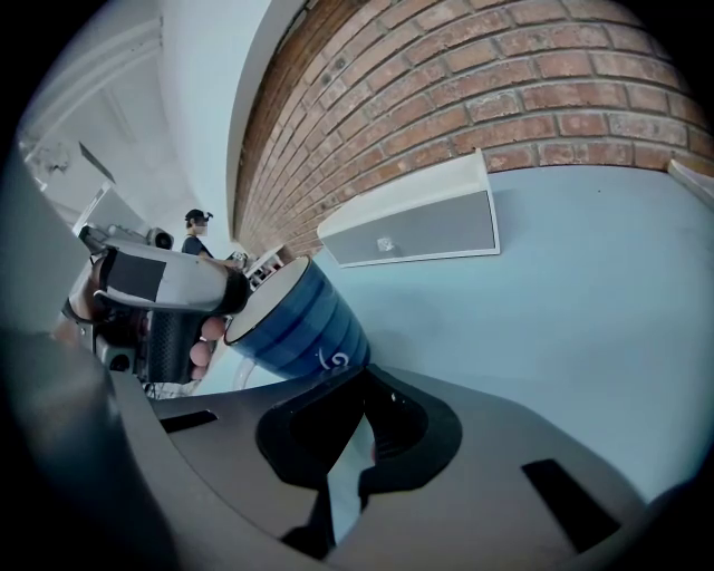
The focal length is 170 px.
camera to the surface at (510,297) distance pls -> The depth is 10.4 centimetres.
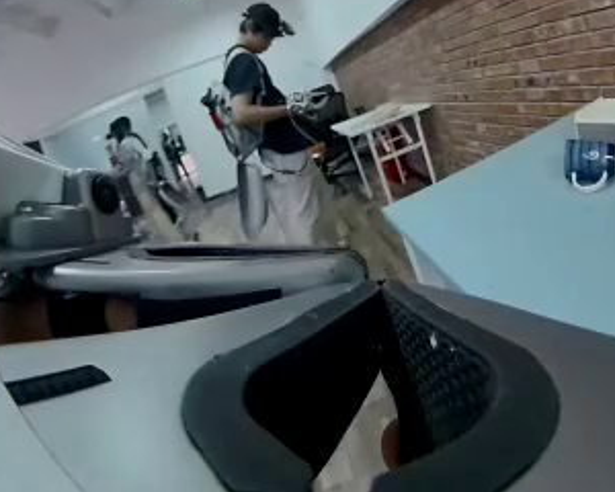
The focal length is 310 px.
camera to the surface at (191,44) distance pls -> The depth is 391.7 centimetres.
